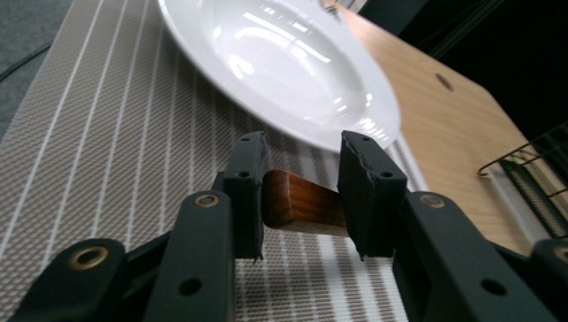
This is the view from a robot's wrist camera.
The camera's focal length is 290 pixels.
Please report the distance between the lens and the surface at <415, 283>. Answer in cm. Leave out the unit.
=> 7.2
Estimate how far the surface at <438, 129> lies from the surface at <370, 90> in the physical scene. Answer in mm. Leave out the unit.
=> 181
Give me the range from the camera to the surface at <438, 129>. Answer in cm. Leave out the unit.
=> 39.0
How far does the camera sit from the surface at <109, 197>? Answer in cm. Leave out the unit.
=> 12.7
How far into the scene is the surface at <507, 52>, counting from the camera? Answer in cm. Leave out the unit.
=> 136.9
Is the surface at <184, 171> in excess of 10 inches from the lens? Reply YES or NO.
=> NO
